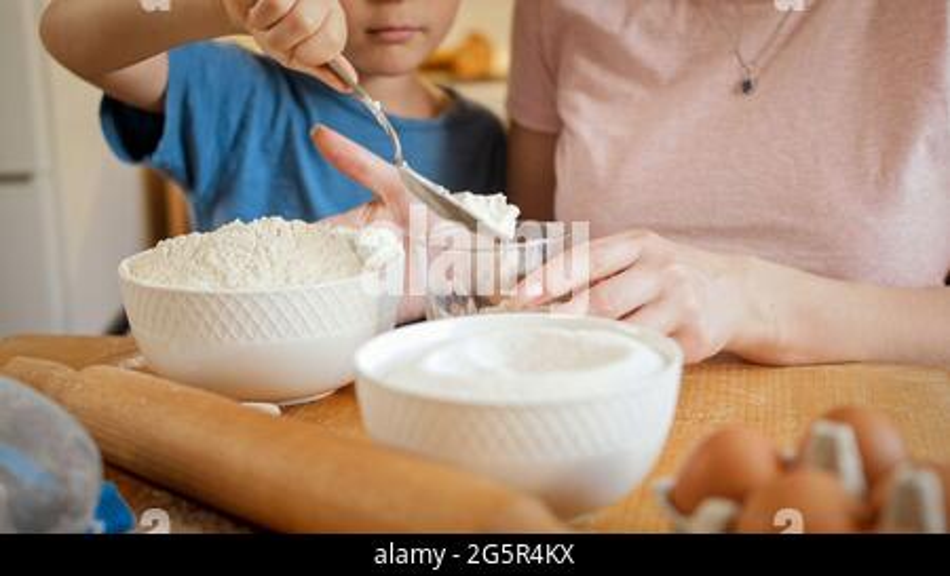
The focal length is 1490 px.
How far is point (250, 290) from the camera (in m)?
0.74
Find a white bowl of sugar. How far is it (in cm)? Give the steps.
Pixel: (526, 399)
Endpoints: (357, 382), (670, 416)
Apparent span = sqrt((670 - 357)^2 + (416 - 382)^2) = 315 px
Real span: about 12.9 cm
Distance = focal length * real span / apparent span = 1490 * 12.9 / 315 = 61.0 cm
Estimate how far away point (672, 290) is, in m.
0.82
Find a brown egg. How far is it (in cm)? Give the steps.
Pixel: (801, 507)
Endpoints: (739, 513), (860, 503)
Apparent span = sqrt((860 - 739)^2 + (513 - 503)^2) = 121 px
Real span: about 4.5 cm
Distance = focal length * real span / apparent span = 1490 * 4.5 / 121 = 55.4 cm
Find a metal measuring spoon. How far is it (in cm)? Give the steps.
Pixel: (408, 174)
Endpoints: (328, 64), (499, 237)
Apparent span = sqrt((499 - 328)^2 + (237 - 64)^2) = 243 px
Real span: about 13.2 cm
Distance = focal length * real span / apparent span = 1490 * 13.2 / 243 = 80.9 cm
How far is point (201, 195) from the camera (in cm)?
120.5
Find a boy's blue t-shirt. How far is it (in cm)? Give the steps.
Pixel: (271, 140)
Endpoints: (102, 123), (503, 157)
Apparent span = sqrt((503 - 102)^2 + (157 - 123)^2) = 402 px
Real span: about 32.5 cm
Distance = focal length * real span / apparent span = 1490 * 32.5 / 402 = 120.5 cm
